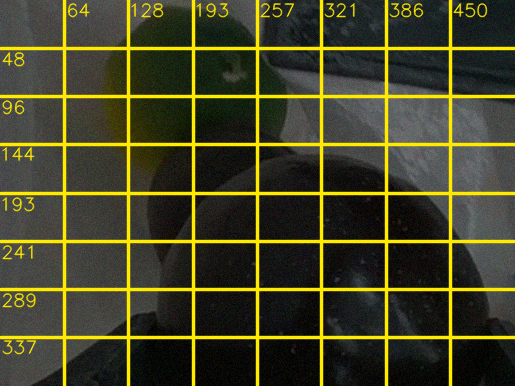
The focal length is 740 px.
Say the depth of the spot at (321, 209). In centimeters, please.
12.5
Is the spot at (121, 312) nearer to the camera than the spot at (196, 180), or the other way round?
spot at (196, 180)
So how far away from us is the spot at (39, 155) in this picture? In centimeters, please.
31.6
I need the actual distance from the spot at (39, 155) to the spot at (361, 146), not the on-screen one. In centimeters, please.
15.4
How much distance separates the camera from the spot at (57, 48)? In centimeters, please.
33.5
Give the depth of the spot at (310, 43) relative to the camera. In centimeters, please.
14.6
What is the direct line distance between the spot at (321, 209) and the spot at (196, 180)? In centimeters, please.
10.3
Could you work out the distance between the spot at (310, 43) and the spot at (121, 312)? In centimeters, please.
19.4
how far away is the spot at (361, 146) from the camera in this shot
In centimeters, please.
37.3
